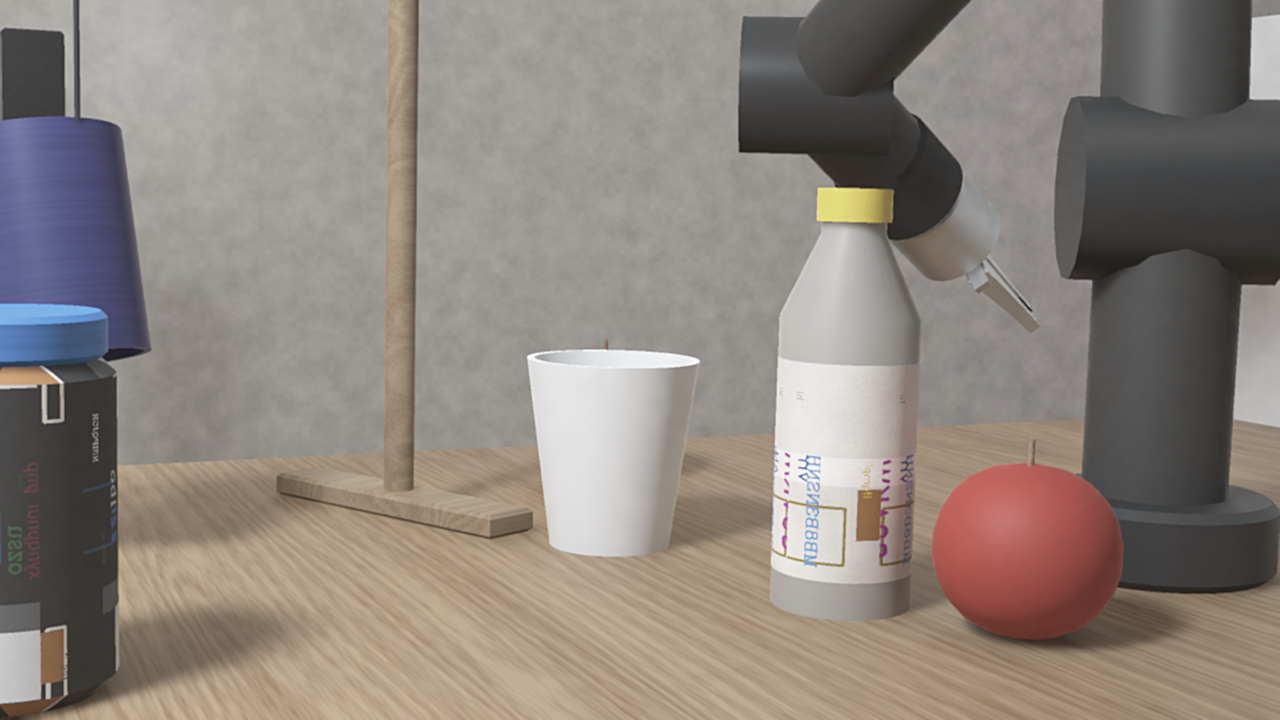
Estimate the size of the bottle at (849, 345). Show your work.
Real span ~ 17.0 cm
Edges: (839, 620), (856, 189)
Span in pixels = sqrt((856 - 839)**2 + (620 - 189)**2) = 431 px
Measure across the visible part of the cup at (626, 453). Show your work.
Real span ~ 6.6 cm
Edges: (539, 453), (683, 453)
Span in pixels = 683 - 539 = 144 px
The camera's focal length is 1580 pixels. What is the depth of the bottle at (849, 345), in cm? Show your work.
Distance = focal length * real span / span in pixels = 1580 * 17.0 / 431 = 62.3 cm
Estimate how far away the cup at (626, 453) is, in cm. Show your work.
Distance = focal length * real span / span in pixels = 1580 * 6.6 / 144 = 72.4 cm
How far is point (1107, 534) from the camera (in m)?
0.584
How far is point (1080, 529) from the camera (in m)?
0.577
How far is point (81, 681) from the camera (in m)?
0.495
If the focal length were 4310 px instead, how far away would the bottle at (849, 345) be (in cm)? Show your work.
Distance = focal length * real span / span in pixels = 4310 * 17.0 / 431 = 170.0 cm
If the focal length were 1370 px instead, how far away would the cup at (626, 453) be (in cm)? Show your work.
Distance = focal length * real span / span in pixels = 1370 * 6.6 / 144 = 62.8 cm
